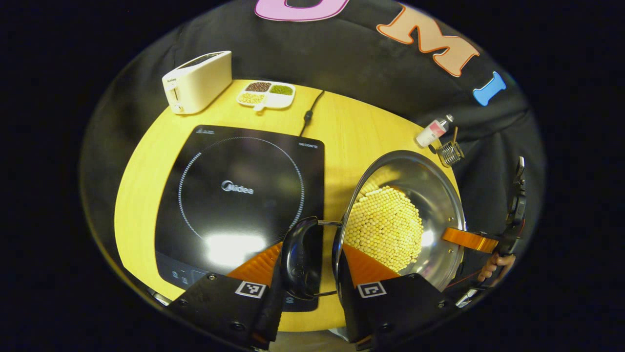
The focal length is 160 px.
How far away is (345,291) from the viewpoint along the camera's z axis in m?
0.073

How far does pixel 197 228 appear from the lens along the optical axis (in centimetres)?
15.9

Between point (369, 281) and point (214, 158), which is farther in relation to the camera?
point (214, 158)

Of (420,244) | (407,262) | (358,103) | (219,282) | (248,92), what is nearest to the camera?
(219,282)

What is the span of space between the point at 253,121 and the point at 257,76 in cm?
24.9

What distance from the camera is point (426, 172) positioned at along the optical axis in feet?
0.607

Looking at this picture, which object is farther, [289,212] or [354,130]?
[354,130]

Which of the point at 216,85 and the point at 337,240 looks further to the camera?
the point at 216,85

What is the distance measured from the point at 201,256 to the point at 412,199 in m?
0.328

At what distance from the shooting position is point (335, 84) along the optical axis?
0.427 meters

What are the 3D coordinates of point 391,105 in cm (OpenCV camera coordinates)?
(30.2, -31.5, 48.1)

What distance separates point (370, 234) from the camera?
17.9 cm

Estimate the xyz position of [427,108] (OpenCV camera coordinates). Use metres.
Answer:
(0.458, -0.317, 0.434)

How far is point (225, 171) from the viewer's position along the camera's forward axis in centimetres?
20.9

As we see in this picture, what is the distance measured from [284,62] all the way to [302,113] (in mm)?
217

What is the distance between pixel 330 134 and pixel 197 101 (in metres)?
0.352

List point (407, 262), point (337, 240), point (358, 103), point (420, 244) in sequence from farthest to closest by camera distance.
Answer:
point (358, 103) > point (420, 244) > point (407, 262) > point (337, 240)

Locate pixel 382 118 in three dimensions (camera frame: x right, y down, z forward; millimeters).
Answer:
(246, -242, 474)

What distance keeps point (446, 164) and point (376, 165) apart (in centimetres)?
58.3

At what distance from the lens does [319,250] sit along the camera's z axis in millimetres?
206

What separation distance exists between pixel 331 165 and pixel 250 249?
0.775ft

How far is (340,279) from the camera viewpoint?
90 millimetres

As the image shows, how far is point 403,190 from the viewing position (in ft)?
0.701
